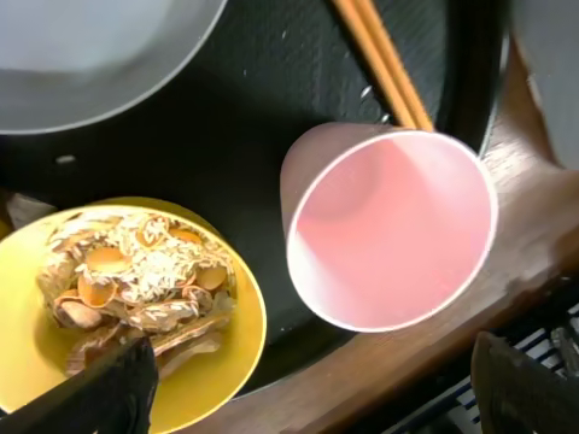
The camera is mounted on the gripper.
Is my end effector aligned on the round tray at (268,109) inside 3 centimetres? Return a boolean.
False
Is my end effector aligned on the pink cup at (395,229) inside 2 centimetres? Return a boolean.
False
Suppose you drive the end effector forward by 19 centimetres. Would you still come up short of the pink cup at (395,229)? Return a boolean.
False
